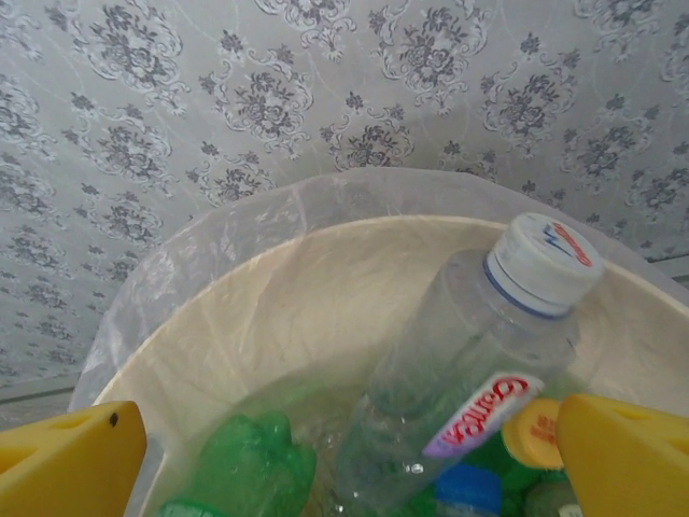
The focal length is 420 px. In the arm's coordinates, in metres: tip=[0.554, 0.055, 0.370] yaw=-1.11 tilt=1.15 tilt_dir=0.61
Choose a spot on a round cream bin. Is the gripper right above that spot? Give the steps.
Round cream bin: pixel (312, 301)
Spot straight below the gripper: (449, 511)
Offset right in the picture ≈ -0.049 m
Offset up in the picture ≈ 0.093 m
Picture right, in the arm's axes = (cos(yaw), sin(yaw)) = (cos(-1.11), sin(-1.11)) = (0.445, -0.896)
Picture up, in the arm's axes = (-sin(yaw), cos(yaw)) = (0.896, 0.445)
Move = offset right * picture right + offset up * picture up = -0.049 * (0.445, -0.896) + 0.093 * (0.896, 0.445) = (0.062, 0.085) m
Target = tip + move = (0.554, 0.055) + (0.062, 0.085) = (0.616, 0.140) m
Distance to move = sqrt(0.062^2 + 0.085^2) = 0.105 m
Lined up (within 0.02 m)? 0.105 >= 0.02, so no
